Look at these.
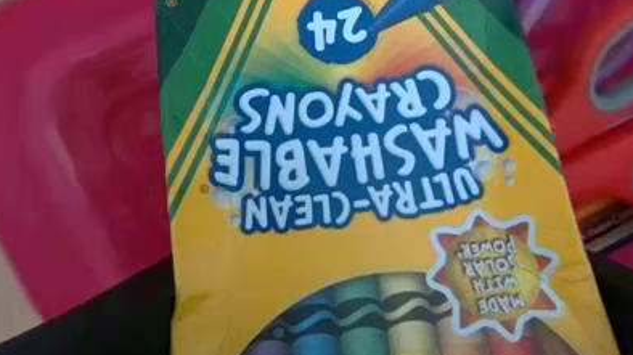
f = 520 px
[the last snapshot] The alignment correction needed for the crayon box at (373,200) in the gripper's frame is 0.003 m left and 0.020 m up.
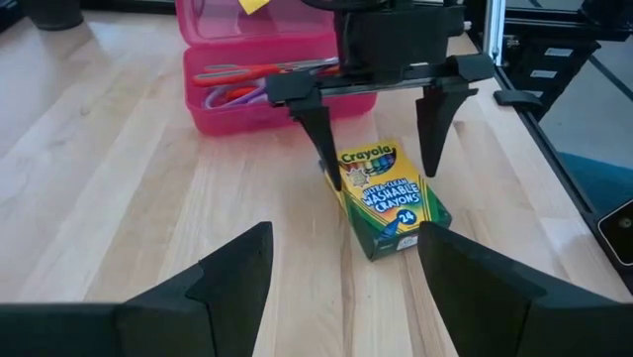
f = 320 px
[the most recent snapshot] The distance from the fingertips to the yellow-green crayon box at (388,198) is 0.166 m.
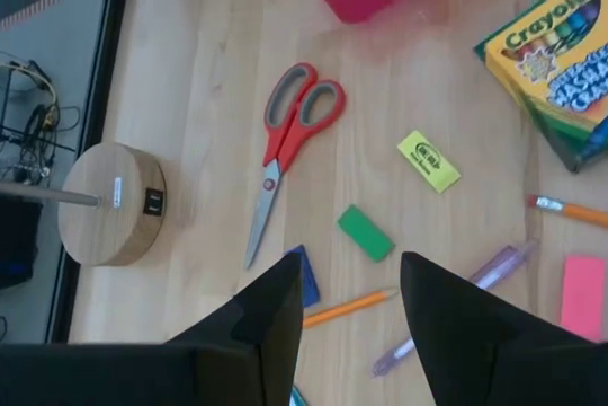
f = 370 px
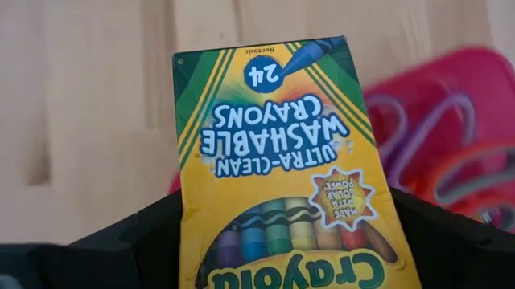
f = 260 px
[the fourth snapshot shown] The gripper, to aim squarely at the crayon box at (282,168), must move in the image up.
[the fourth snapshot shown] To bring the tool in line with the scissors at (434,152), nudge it right.
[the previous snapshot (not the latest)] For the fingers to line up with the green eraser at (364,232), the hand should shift 0.023 m right.
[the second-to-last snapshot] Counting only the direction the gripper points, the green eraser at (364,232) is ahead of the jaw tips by 0.160 m.
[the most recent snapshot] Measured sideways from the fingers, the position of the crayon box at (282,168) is 0.003 m left.
